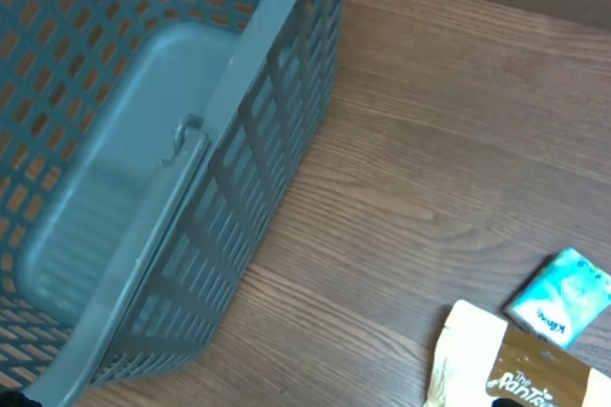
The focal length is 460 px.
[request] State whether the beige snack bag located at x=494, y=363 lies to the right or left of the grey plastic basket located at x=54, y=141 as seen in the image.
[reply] right
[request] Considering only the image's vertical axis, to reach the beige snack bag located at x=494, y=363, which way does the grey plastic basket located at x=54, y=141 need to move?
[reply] down
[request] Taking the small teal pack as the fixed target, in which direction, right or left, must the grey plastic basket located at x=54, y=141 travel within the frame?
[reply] right
